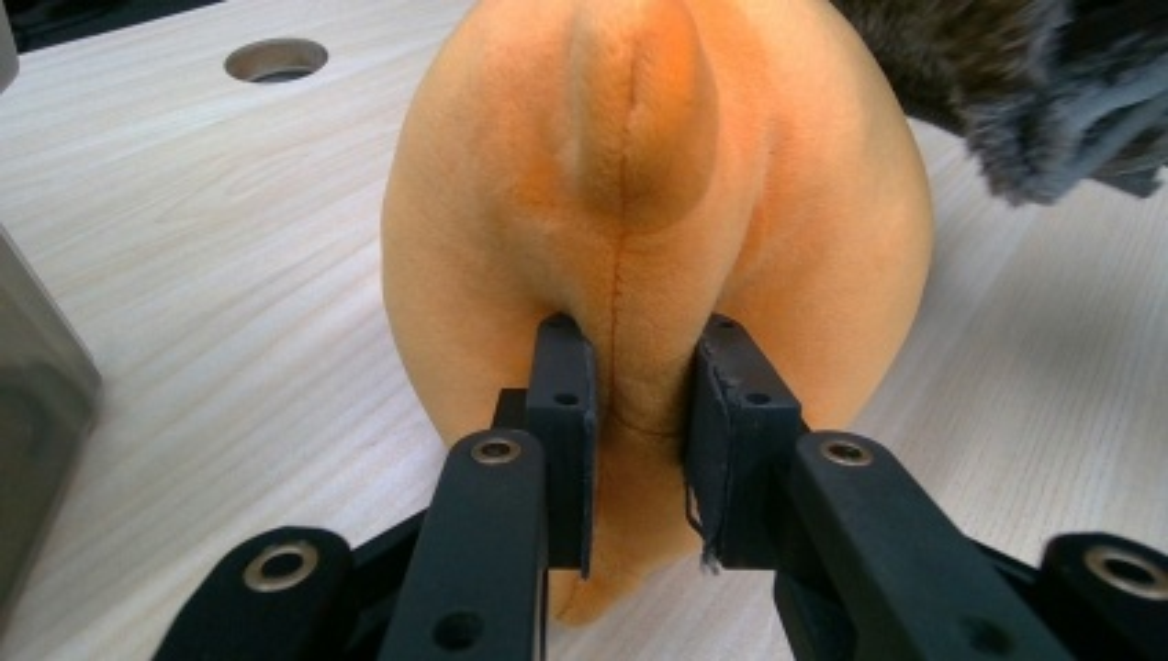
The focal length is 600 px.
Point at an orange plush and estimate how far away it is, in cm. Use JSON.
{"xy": [659, 172], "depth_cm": 7.4}
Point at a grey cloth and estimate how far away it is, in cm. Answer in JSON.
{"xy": [1037, 75], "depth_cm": 13.3}
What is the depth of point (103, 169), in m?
0.237
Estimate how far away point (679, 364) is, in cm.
8.8
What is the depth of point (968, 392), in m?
0.191
